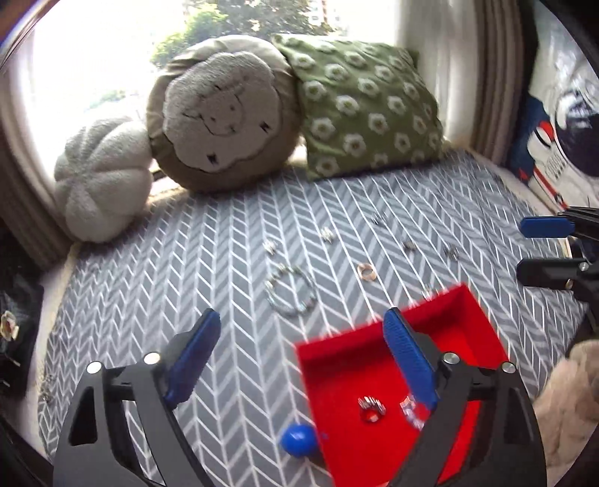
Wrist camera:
(1) Taking depth into account, what's the distance between the red tray at (344, 352) and the green flowered pillow at (367, 108) in centimetres?
Solution: 43.8 cm
(2) Work out how far the red tray at (344, 352) is from the camera's viewpoint. Answer in centimetres.
Solution: 22.4 cm
(3) The green flowered pillow at (367, 108): less than 30 cm from camera?
Solution: no
(4) What's the distance to point (293, 356) from the camera position in centimetres?
Solution: 23.2 cm
(5) Tell me which of the sheep pillow at (221, 112) and the blue ball at (299, 440) sits nearer to the lens.
Solution: the blue ball
(6) Q: distance between the sheep pillow at (221, 112) and point (293, 356) in centimetres?
Solution: 41.5 cm
